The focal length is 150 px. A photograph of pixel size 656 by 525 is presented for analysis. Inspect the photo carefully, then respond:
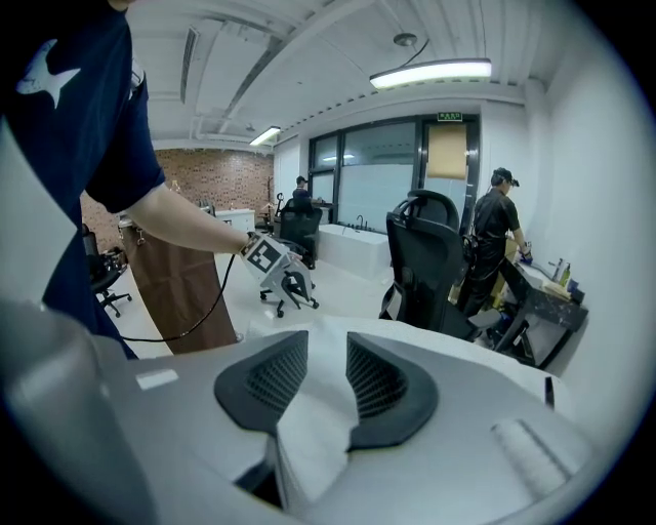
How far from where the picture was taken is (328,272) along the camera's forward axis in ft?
7.849

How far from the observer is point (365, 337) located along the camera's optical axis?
87 mm

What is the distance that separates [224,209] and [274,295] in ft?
10.396

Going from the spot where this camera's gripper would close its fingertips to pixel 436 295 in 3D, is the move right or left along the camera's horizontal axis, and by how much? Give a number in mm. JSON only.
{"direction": "right", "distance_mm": 412}

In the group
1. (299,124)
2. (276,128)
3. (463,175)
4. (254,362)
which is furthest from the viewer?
(299,124)

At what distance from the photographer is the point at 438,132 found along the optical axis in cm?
168.6

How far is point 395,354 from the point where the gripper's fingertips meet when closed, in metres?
0.058

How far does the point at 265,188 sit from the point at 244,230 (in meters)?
1.422

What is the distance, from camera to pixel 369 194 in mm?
2736

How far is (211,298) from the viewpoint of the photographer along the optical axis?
0.696m

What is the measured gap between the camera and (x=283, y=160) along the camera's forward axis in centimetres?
371.8

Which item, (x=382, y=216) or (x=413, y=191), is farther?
(x=382, y=216)

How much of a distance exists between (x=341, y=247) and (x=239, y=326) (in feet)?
5.819

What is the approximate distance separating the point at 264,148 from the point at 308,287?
15.875ft

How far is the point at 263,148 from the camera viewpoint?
11.892 feet

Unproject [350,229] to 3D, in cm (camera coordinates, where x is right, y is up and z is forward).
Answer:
(41.0, 52.2, 295.9)

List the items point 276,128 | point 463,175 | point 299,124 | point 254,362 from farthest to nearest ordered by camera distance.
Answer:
point 299,124 → point 276,128 → point 463,175 → point 254,362

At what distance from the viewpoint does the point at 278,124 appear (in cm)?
286.9

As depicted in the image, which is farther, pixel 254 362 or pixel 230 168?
pixel 230 168

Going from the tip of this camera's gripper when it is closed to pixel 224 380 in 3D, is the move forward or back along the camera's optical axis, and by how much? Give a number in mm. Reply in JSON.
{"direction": "back", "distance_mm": 59}

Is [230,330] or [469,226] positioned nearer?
[230,330]

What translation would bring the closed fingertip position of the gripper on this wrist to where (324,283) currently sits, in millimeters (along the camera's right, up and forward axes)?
(-54, -319, 1953)

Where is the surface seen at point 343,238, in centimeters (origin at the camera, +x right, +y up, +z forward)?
(23.3, 27.4, 238.9)

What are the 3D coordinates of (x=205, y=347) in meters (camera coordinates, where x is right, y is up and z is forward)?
(-0.703, -0.520, 0.663)

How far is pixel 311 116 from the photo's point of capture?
8.637 ft

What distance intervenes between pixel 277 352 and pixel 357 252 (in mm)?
2240

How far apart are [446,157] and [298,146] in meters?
3.121
